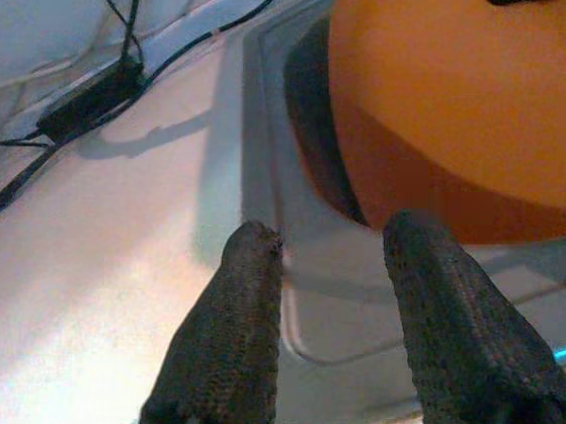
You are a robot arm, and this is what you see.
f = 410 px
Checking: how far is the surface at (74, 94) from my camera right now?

About 49.2 cm

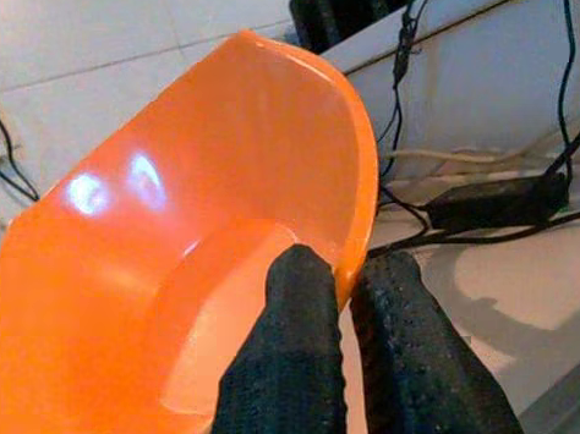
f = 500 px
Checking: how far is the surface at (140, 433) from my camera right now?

About 18.7 cm

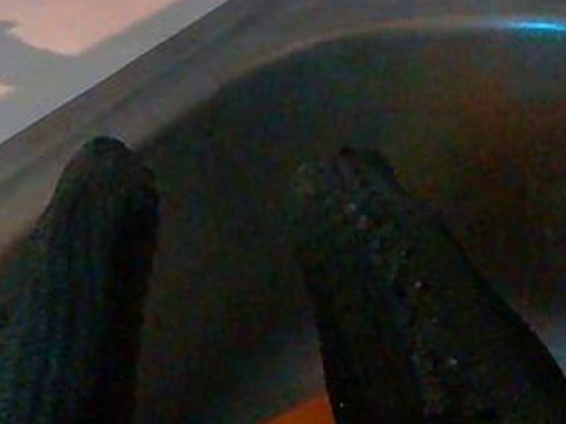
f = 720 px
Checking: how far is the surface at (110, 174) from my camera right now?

About 8.8 cm

